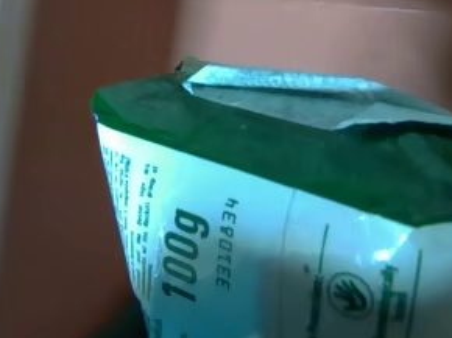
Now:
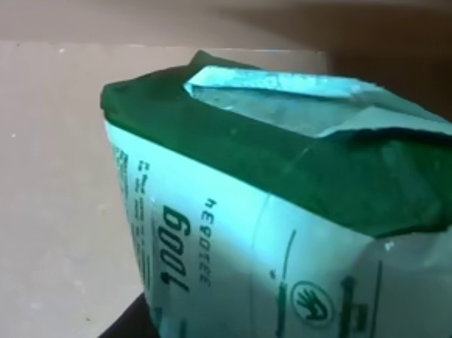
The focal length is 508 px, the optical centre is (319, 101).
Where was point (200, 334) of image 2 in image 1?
on the gripper
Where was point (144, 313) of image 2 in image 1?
on the gripper
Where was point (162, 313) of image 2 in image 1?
on the gripper
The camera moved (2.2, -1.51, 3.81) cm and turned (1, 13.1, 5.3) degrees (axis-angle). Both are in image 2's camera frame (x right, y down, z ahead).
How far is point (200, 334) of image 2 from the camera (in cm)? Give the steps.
In image 1: it moves with the camera, so can't triangulate
Depth: about 6.2 cm
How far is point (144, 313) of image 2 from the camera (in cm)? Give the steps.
In image 1: it moves with the camera, so can't triangulate
Depth: about 6.8 cm
